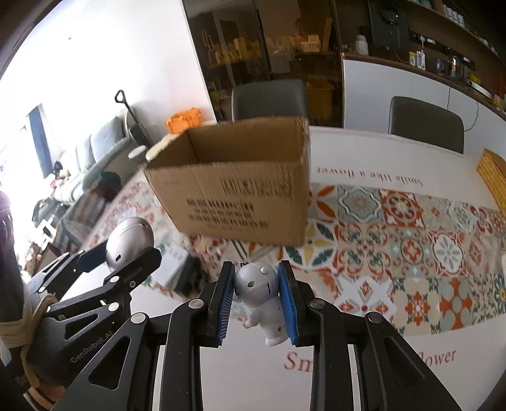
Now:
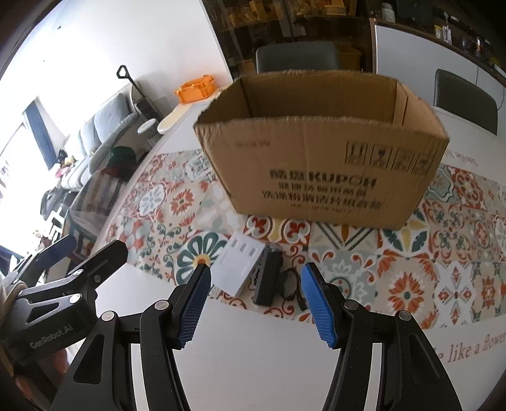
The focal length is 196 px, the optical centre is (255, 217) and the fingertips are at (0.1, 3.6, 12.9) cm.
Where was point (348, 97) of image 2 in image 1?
[264, 139]
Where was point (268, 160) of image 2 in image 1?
[183, 193]
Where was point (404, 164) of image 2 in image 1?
[266, 190]
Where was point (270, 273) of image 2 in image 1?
[186, 272]
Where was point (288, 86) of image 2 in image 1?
[219, 134]
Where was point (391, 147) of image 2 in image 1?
[249, 179]
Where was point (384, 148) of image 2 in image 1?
[245, 180]
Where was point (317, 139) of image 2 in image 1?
[203, 179]
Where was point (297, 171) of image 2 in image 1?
[201, 200]
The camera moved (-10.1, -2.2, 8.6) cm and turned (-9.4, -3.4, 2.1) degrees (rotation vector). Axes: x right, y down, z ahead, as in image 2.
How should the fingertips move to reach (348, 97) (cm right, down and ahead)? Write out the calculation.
In image 1: (264, 139)
Lens distortion: too large to triangulate
Depth: about 20.9 cm
Right of the camera: about 12.7 cm
Down from the camera: about -16.5 cm
From the fingertips = (right, down, depth) - fingertips = (12.7, -16.5, 20.9) - (0.1, 3.6, 12.9) = (12.6, -20.1, 8.0) cm
Between the fingers? no
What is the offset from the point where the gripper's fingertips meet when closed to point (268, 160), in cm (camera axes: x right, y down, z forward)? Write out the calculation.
In image 1: (183, 193)
Lens distortion: too large to triangulate
Depth: about 17.3 cm
Right of the camera: about 1.1 cm
Down from the camera: about -5.2 cm
From the fingertips = (right, down, depth) - fingertips = (1.1, -5.2, 17.3) - (0.1, 3.6, 12.9) = (1.0, -8.8, 4.4) cm
Between the fingers? no
